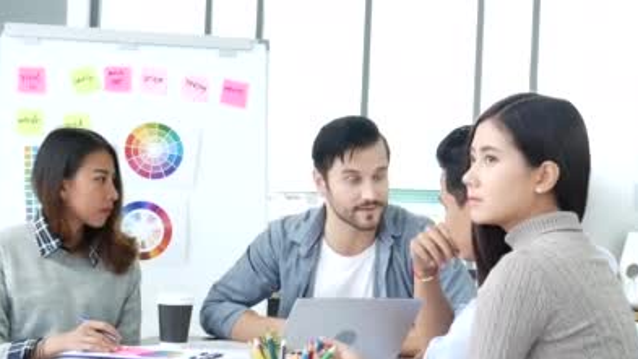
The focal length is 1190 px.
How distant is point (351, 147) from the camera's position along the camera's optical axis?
3.02 m

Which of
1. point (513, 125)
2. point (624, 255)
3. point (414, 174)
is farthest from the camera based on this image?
point (414, 174)

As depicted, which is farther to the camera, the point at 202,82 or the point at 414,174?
the point at 414,174

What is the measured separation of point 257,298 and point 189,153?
1071 mm

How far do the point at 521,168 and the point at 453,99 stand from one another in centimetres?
552

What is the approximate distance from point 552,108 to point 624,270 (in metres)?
1.97

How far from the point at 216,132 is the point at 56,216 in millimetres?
1373

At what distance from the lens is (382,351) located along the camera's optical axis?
2.22 metres

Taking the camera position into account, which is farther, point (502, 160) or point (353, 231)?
point (353, 231)

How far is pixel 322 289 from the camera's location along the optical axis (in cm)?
304

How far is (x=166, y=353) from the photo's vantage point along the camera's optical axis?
2.32m

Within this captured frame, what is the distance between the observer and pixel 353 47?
7.48 meters

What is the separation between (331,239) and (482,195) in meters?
1.24

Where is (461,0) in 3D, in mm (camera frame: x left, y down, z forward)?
(-878, -1098, 7368)

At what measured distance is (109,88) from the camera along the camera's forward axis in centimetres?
405

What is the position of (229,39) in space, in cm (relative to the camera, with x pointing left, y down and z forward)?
(31, -48, 412)

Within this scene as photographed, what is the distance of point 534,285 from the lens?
5.57 ft

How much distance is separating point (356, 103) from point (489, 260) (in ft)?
17.9

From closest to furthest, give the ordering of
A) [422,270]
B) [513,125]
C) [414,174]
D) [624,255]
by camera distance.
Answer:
1. [513,125]
2. [422,270]
3. [624,255]
4. [414,174]

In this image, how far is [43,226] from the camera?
8.83 feet

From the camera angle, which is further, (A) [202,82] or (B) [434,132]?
(B) [434,132]

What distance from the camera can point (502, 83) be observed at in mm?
7309

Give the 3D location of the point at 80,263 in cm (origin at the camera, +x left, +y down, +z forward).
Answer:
(55, 19, 273)
